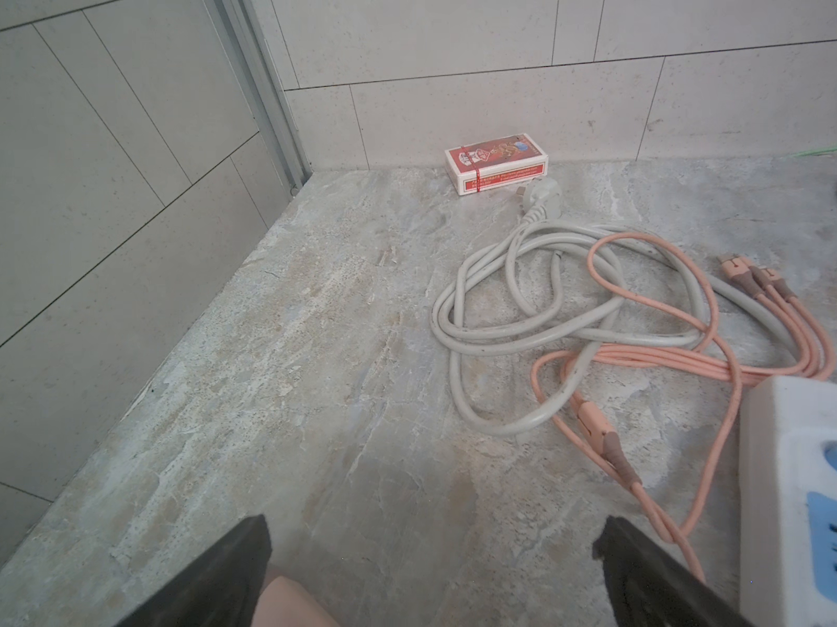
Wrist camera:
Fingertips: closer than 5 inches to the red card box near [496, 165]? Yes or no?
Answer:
No
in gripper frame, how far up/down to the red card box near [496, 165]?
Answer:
2.8 inches up
